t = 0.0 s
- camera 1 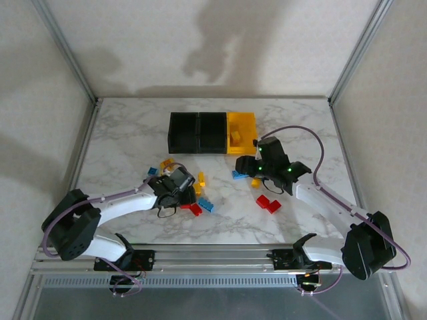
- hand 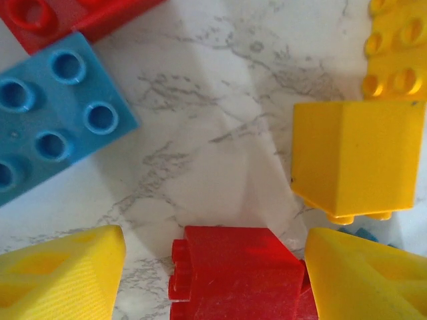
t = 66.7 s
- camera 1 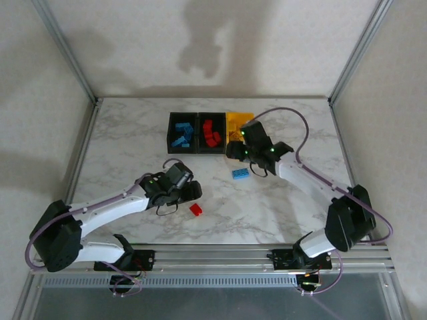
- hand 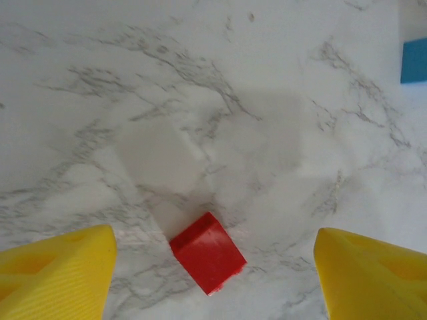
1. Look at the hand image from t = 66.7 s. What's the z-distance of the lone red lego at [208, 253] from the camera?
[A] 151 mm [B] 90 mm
[A]
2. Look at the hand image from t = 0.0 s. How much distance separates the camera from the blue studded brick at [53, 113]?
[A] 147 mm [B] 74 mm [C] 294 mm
[B]
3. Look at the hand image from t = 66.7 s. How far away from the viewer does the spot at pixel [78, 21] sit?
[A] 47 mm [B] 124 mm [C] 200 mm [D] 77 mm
[B]
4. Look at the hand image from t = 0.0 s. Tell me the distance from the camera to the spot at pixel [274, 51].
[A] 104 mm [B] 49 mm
[A]
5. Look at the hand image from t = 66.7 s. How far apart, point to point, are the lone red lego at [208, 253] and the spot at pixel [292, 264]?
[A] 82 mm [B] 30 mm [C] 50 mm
[A]
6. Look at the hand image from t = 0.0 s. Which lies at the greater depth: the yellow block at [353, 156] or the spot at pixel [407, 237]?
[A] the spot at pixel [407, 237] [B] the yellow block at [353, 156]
[A]
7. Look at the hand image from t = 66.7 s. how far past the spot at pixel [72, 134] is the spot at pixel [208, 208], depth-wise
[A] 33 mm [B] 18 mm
[A]
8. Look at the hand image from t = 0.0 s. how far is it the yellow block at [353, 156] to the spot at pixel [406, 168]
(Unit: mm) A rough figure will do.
22 mm.
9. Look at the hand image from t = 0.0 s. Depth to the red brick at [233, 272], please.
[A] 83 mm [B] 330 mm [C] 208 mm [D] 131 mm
[A]
